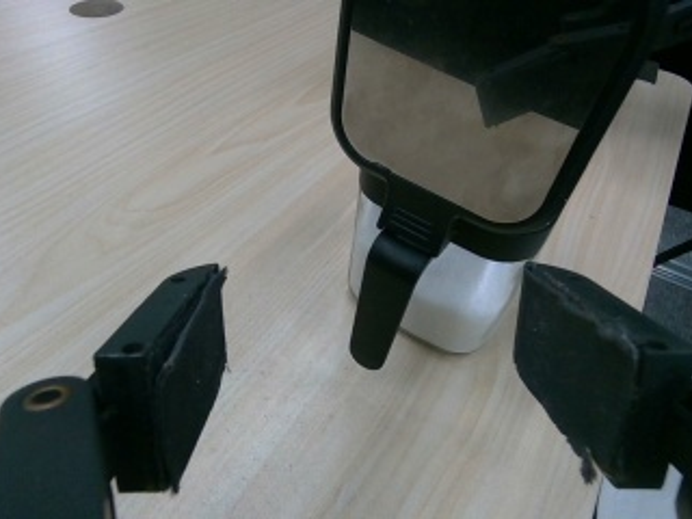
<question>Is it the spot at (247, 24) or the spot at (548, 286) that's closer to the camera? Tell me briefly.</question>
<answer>Should be the spot at (548, 286).</answer>
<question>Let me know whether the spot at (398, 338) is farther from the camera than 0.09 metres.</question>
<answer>yes</answer>
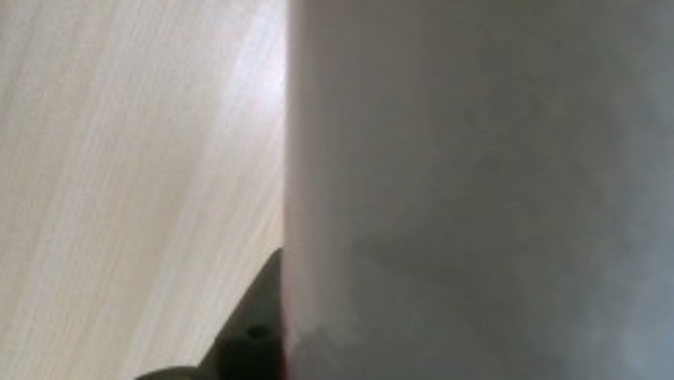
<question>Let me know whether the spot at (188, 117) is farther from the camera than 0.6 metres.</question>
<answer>no</answer>
